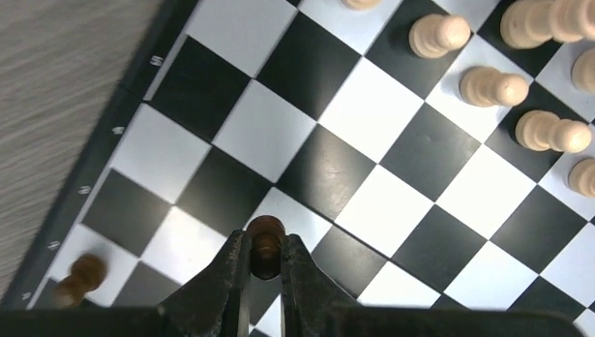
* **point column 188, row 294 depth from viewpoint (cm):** 8.6
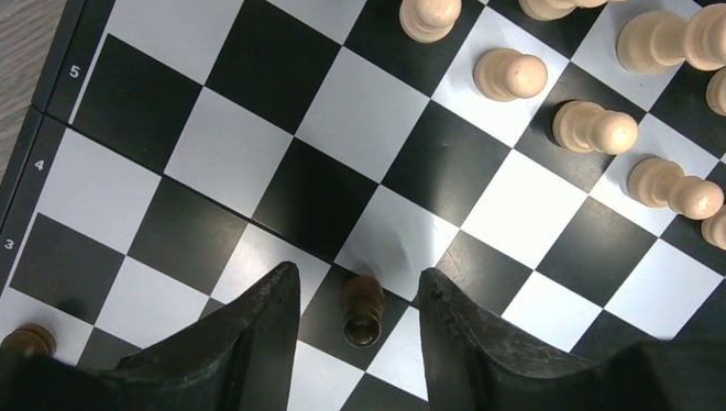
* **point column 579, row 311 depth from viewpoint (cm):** 17.1
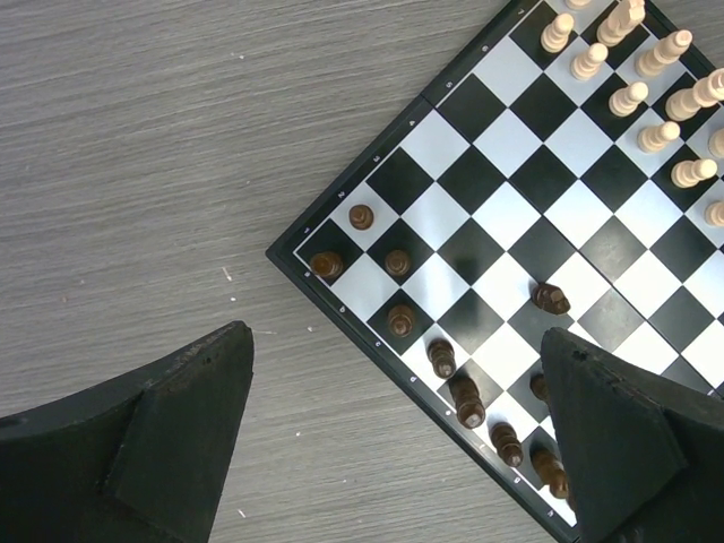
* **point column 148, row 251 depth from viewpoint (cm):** 34.3
